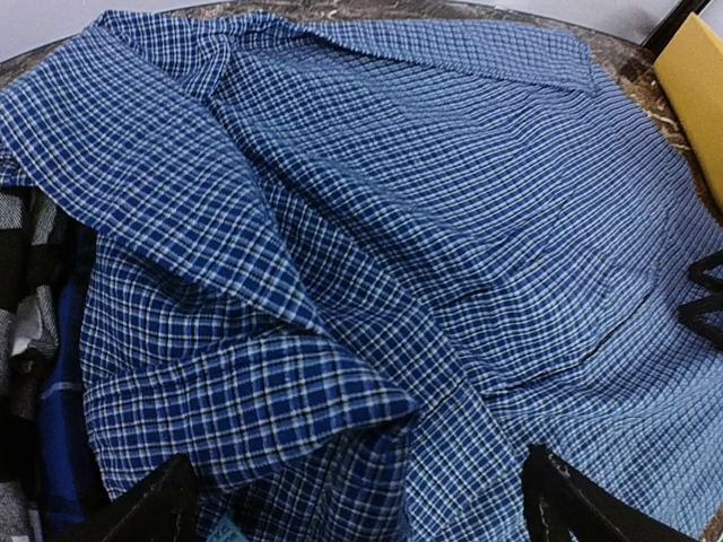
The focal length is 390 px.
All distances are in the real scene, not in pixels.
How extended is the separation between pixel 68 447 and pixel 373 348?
0.13m

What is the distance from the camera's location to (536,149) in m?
0.25

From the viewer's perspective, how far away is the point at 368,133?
21.2 centimetres

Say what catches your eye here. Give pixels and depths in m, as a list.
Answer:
- black-and-white plaid shirt (24,294): 0.123 m

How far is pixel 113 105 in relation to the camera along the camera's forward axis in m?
0.14

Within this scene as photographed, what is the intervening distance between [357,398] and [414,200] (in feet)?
0.44

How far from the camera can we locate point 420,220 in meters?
0.18

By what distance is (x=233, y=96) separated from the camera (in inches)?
8.03

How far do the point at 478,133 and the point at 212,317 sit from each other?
20.9 centimetres

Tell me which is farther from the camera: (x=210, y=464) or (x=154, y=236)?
(x=154, y=236)

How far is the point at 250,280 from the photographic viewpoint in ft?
0.39

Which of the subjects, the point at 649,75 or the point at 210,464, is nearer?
the point at 210,464

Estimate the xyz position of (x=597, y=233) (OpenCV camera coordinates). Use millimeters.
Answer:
(177, -28, 241)

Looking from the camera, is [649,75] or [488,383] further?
[649,75]

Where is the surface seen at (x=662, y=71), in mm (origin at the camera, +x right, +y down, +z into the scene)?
(445, -287, 376)

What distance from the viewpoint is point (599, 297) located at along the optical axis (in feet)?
0.71

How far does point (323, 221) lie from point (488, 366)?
10.8 cm

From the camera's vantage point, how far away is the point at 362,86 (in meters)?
0.22
